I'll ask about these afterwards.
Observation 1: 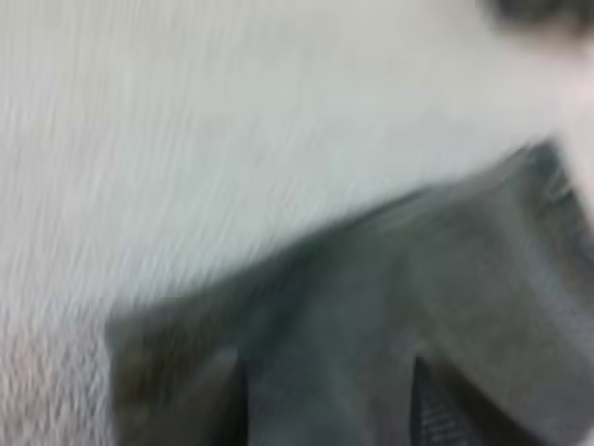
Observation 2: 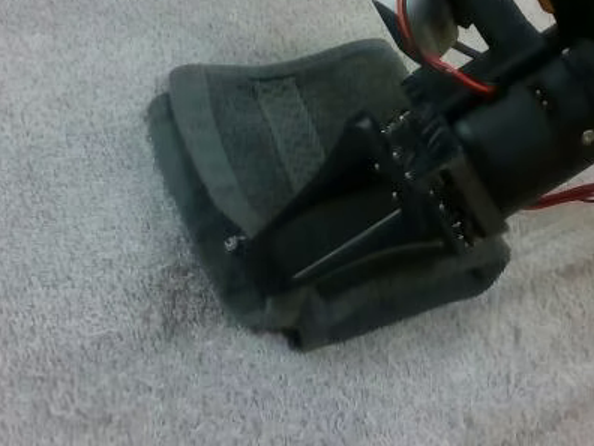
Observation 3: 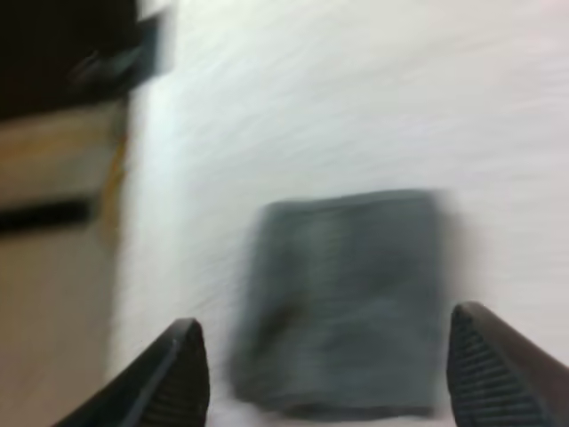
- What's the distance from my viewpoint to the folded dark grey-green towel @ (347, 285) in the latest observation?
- The depth is 380 millimeters.
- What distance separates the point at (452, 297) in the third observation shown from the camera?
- Approximately 367 millimeters.
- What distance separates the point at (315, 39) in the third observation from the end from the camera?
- The depth is 274 millimeters.
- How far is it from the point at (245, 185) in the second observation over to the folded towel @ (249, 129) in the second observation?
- That's roughly 33 millimeters.
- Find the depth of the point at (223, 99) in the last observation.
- 455 millimeters or so.
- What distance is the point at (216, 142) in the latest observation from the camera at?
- It's about 445 millimeters away.
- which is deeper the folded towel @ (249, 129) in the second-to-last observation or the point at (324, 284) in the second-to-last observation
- The more distant is the folded towel @ (249, 129) in the second-to-last observation.
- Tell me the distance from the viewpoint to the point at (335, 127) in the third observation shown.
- I'd say 422 millimeters.
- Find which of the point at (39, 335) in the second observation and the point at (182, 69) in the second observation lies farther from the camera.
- The point at (182, 69) in the second observation, by depth.
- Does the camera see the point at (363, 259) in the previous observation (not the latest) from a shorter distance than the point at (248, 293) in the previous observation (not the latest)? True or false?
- true
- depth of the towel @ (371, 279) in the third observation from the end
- Around 159 millimeters.
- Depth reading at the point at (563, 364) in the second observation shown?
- The camera is 474 millimeters from the point at (563, 364) in the second observation shown.
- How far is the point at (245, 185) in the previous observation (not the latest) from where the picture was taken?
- Close to 429 millimeters.
